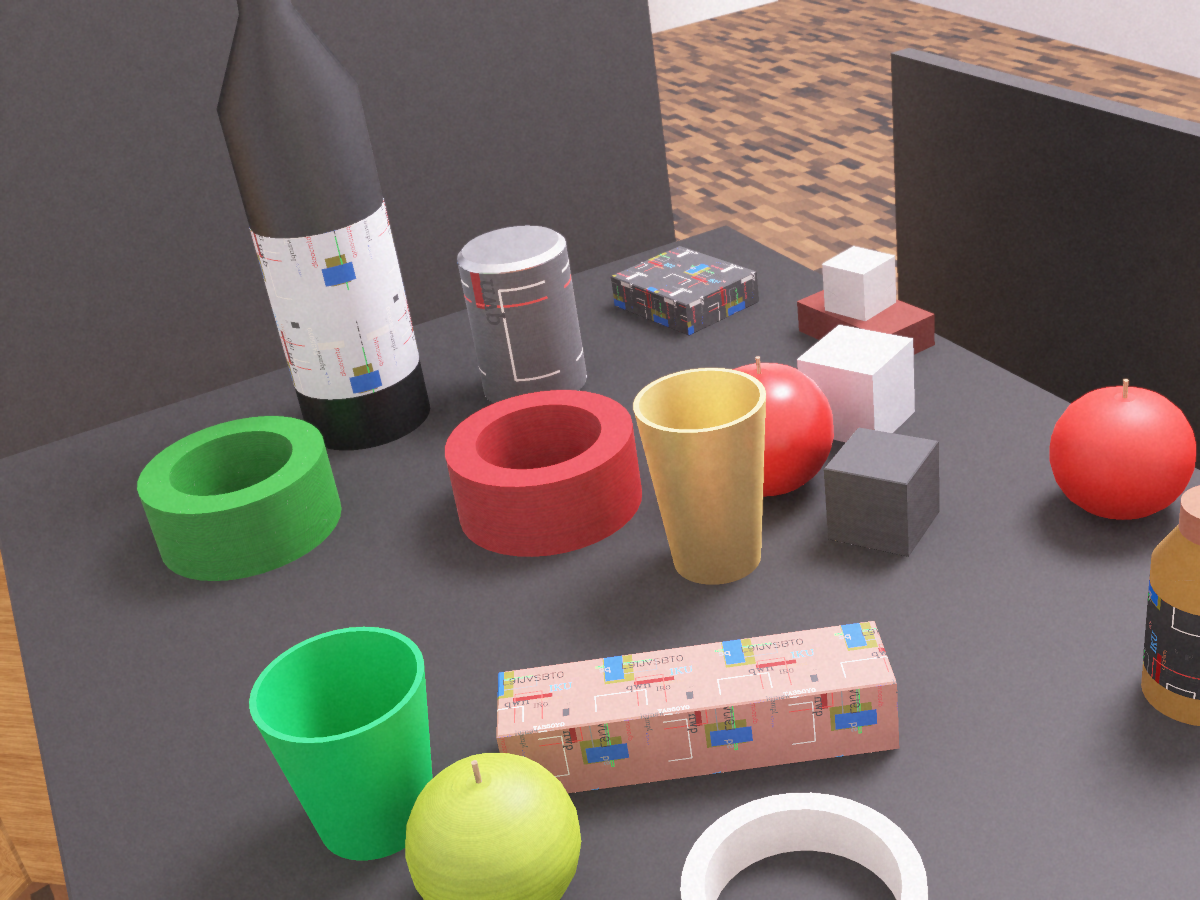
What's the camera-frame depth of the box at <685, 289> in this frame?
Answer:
Somewhere near 102.4 cm.
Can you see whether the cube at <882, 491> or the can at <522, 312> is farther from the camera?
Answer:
The more distant is the can.
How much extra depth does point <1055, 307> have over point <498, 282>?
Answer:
Just about 23.3 cm.
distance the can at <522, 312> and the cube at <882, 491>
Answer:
Close to 29.0 cm.
